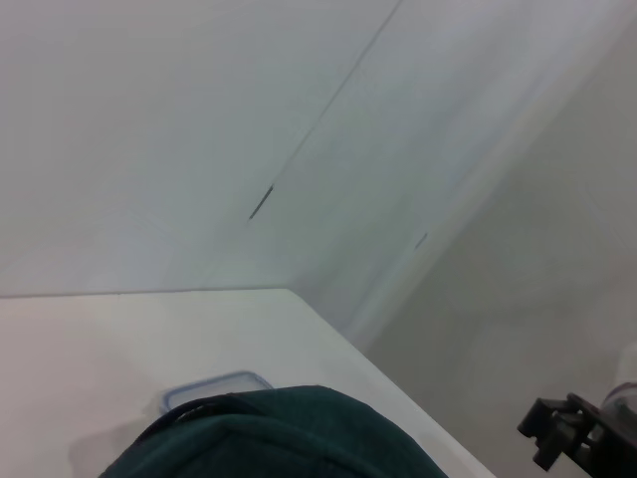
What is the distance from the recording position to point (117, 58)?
1.243 ft

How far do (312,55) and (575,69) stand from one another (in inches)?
41.43

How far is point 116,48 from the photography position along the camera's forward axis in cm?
37.4

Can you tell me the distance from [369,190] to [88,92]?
1.809ft

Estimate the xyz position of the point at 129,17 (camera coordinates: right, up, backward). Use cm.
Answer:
(-10.9, 13.4, -36.5)

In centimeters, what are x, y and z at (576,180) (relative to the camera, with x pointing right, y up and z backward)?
(65.6, 15.3, -151.4)

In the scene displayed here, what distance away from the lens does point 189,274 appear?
2.103 feet

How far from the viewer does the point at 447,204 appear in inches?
51.37

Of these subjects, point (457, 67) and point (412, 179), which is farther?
point (412, 179)

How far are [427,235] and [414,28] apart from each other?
2.392 feet

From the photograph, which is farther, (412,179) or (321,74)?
(412,179)

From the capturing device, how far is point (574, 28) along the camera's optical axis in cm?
116.5

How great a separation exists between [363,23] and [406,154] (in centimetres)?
34.7

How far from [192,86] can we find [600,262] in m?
1.310

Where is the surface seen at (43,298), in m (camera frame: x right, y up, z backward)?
(-0.212, -0.044, -0.482)

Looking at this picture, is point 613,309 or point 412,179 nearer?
point 412,179

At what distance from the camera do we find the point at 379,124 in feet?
2.494

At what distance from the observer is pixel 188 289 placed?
66.2 cm

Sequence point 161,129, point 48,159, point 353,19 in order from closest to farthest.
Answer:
point 48,159 < point 161,129 < point 353,19

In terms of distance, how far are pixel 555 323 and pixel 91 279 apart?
50.17 inches

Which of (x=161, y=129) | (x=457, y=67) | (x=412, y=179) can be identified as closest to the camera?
(x=161, y=129)

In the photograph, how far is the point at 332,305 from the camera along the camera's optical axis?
1.138m

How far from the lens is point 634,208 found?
147.1cm
